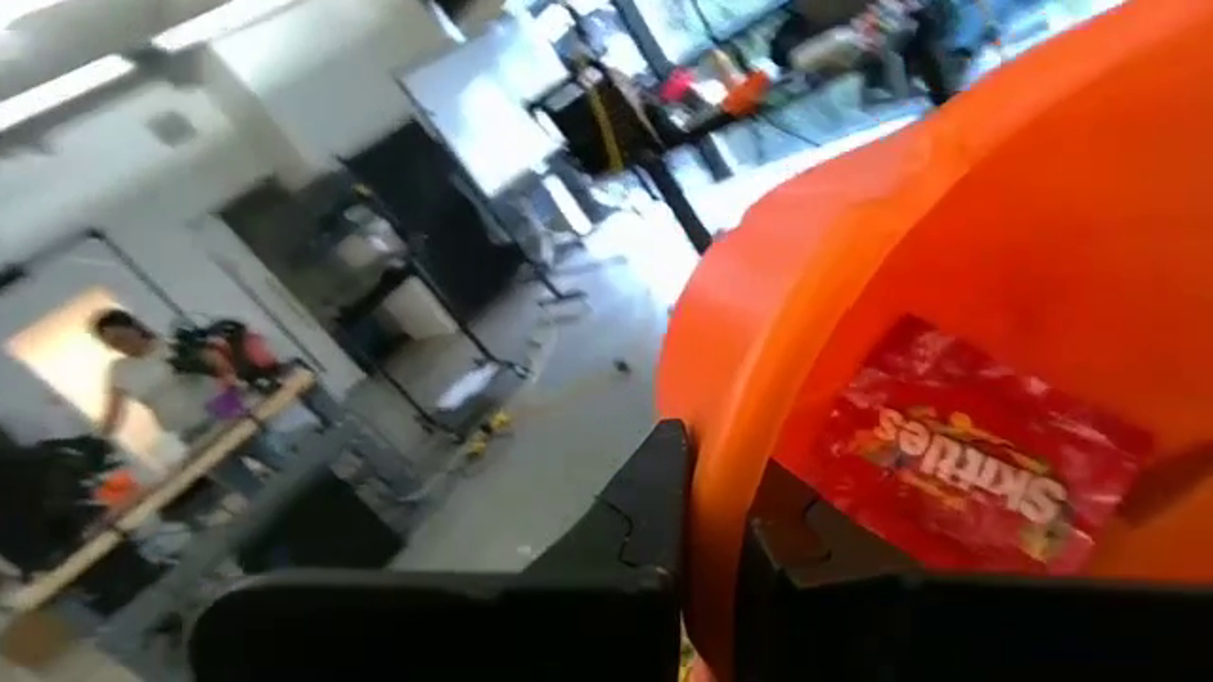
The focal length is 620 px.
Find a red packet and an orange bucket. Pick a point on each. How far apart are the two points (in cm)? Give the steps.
Red packet: pixel (978, 466), depth ≈ 15.0 cm
Orange bucket: pixel (1013, 224), depth ≈ 14.2 cm
Gap in the image plane ≈ 5.8 cm
Depth gap = 15.0 − 14.2 = 0.8 cm
Straight-line distance = √(gap in the image plane² + depth gap²) = √(5.8² + 0.8²) = 5.9 cm
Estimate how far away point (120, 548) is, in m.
2.491
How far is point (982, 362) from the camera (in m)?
0.155
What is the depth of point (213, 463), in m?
2.510
